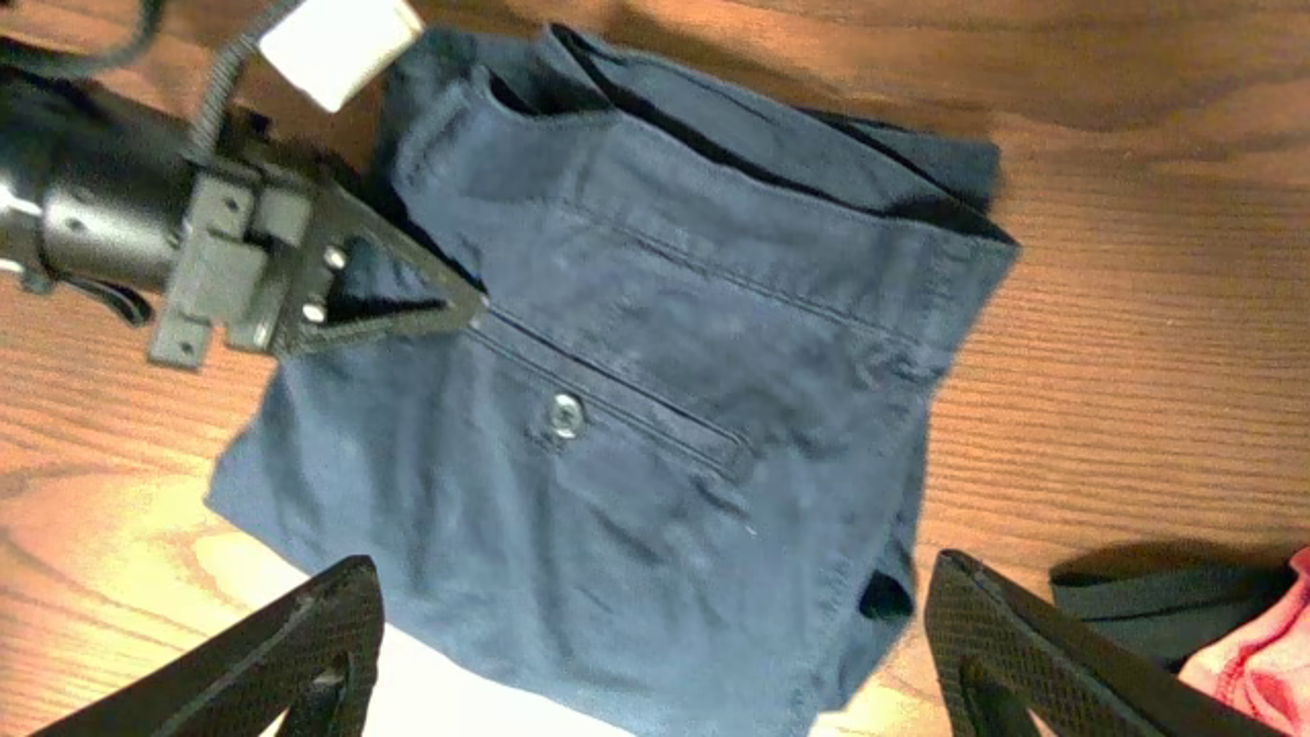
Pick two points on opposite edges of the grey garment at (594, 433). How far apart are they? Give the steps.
True size ≈ 26.1 cm
Opposite edges: (521, 687), (698, 75)
Size in the image = √((698 - 521)² + (687 - 75)²) = 637 px
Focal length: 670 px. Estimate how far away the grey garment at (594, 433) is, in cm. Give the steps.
Distance = focal length · true size / size in the image = 670 · 26.1 / 637 = 27.5 cm
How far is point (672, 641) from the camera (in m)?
0.267
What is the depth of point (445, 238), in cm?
25.8
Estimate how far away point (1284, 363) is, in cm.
25.0
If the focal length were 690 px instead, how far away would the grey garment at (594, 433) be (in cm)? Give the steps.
Distance = focal length · true size / size in the image = 690 · 26.1 / 637 = 28.3 cm
